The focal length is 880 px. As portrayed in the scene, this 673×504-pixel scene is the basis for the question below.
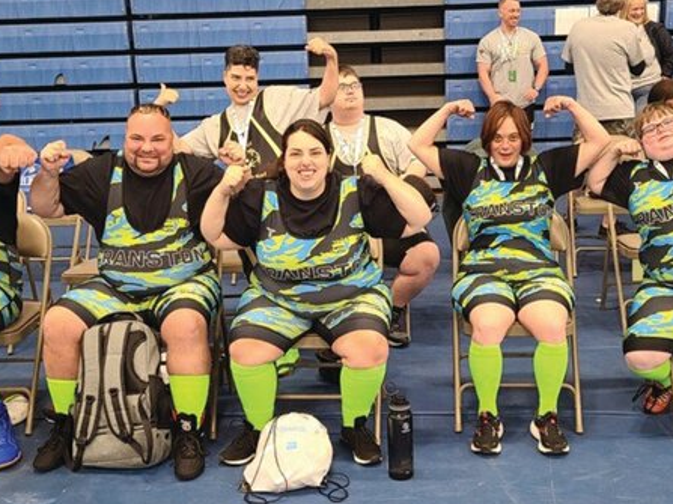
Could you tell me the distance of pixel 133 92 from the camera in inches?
336

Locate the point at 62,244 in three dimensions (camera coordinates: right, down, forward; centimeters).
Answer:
(-216, -6, 699)

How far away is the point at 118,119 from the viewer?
8.60 metres

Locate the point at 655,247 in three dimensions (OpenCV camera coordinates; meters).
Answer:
(1.24, -0.02, 3.38)

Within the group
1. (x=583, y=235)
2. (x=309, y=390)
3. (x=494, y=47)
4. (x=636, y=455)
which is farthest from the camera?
(x=494, y=47)

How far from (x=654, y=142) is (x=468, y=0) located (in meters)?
5.26

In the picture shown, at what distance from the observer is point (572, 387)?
3.46 m

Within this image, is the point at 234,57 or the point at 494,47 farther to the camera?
the point at 494,47

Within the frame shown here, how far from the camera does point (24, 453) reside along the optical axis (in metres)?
3.34

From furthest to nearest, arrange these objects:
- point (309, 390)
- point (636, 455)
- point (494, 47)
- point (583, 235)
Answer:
point (494, 47) > point (583, 235) > point (309, 390) > point (636, 455)

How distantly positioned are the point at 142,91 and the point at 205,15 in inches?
37.8

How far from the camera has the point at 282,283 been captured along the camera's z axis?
10.8ft

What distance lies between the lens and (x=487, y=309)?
3.19 m

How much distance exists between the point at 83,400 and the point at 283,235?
0.92 m

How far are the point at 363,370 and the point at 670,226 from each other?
132 centimetres

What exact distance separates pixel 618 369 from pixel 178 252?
2.04 m

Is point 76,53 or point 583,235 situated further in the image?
point 76,53

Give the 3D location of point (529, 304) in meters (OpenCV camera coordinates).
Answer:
(0.71, 0.19, 3.21)

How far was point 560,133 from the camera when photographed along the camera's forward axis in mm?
8562

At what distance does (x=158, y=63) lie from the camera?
8414 millimetres

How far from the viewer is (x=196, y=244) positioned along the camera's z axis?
340cm

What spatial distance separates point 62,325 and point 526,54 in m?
5.66

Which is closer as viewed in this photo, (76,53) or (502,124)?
(502,124)
